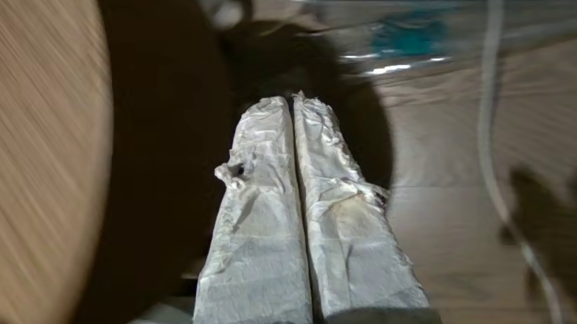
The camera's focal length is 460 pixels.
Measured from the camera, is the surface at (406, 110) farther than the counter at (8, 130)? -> yes
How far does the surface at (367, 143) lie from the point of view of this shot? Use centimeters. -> 78.8 centimeters
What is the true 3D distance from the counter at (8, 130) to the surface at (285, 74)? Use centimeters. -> 60.7 centimeters
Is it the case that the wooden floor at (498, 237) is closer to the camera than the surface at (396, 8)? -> no
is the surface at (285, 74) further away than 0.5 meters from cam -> yes
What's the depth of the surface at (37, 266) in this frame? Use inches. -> 9.7 inches
